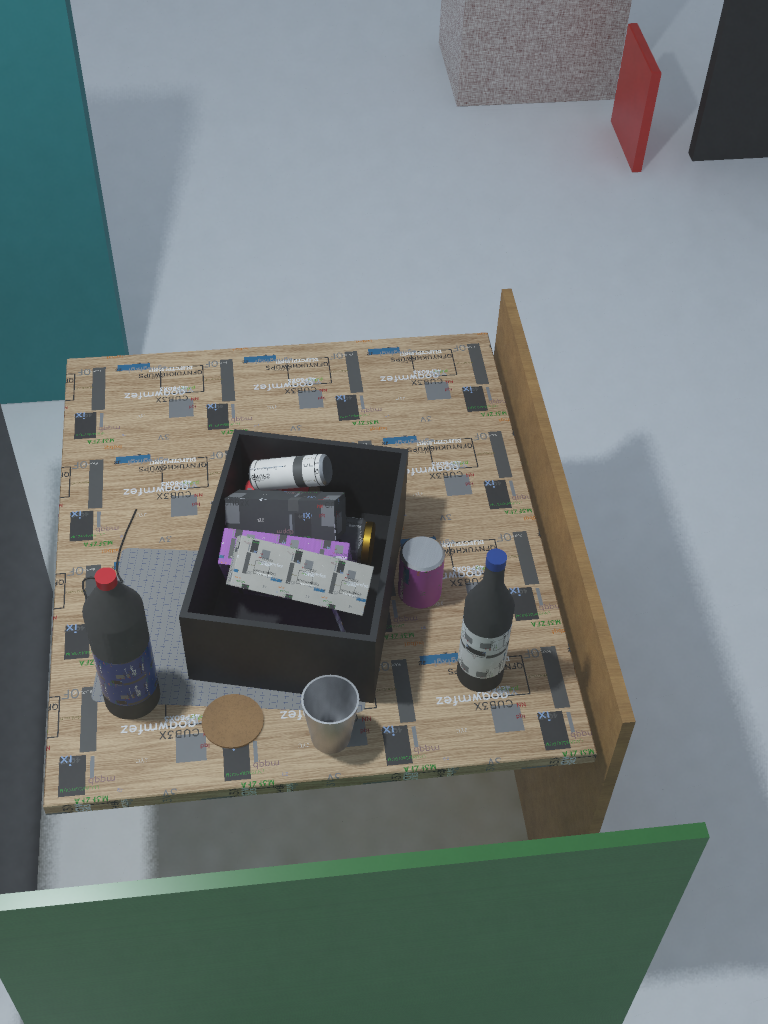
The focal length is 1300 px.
estimated depth of the spot at pixel column 375, row 676 = 2.03 m
real distance the cup at column 330, row 707 to the bottle at column 486, row 628 = 0.28 m
the spot at pixel column 251, row 320 observed depth = 3.79 m
estimated depth of the coaster at column 232, row 721 = 2.03 m
the spot at pixel column 504, row 623 to the coaster at column 232, row 721 straight line = 0.46 m
lens-to-bottle at column 486, row 628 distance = 1.95 m
